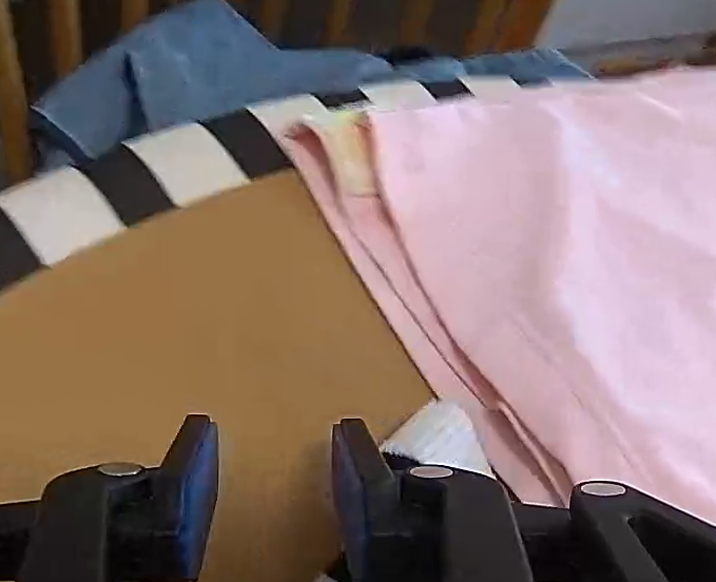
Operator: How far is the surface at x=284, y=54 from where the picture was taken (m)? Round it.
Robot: 0.46 m or so.
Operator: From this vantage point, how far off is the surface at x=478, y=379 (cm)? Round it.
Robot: 18 cm, roughly.
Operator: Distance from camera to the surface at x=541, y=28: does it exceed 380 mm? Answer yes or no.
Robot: Yes
